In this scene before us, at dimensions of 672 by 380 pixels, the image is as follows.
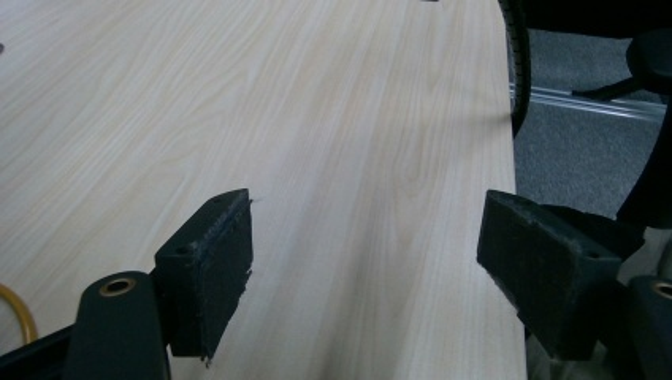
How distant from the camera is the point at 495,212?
0.307 ft

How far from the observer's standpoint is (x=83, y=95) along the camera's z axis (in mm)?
306

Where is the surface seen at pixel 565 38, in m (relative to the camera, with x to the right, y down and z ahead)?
(1.046, -0.694, 1.560)

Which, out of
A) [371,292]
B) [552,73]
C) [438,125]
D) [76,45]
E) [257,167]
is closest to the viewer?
[371,292]

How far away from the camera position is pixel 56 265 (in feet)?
0.687

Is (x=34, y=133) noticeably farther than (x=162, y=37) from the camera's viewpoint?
No

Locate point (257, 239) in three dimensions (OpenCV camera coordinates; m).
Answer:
(-0.050, 0.031, 0.218)

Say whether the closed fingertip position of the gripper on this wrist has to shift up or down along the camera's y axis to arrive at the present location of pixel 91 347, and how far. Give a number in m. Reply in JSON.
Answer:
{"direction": "down", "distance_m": 0.017}

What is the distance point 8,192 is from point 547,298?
32.7 cm

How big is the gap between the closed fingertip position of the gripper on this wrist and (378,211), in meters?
0.118

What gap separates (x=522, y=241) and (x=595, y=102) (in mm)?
1584

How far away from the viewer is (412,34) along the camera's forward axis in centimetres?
35.7

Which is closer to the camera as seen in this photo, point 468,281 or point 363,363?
point 363,363

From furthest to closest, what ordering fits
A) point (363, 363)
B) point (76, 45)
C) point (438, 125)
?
point (76, 45), point (438, 125), point (363, 363)

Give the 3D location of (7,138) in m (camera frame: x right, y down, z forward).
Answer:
(-0.265, -0.042, 0.275)

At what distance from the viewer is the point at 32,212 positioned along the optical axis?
232 millimetres

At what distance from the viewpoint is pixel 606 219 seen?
35.9 centimetres

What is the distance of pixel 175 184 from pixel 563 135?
1.343 m

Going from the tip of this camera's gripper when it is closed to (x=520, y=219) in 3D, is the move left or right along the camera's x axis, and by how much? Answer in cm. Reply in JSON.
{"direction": "right", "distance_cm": 3.6}

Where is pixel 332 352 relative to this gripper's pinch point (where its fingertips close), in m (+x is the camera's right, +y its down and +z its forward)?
(-0.012, 0.077, 0.066)

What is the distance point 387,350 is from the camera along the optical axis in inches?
7.06

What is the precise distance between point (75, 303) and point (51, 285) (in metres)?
0.022

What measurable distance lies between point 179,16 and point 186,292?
41.5 centimetres

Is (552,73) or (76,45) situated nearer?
(76,45)

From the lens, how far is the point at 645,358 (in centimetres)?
5.7

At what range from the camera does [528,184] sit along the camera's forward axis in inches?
42.77

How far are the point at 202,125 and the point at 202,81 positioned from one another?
0.198 feet
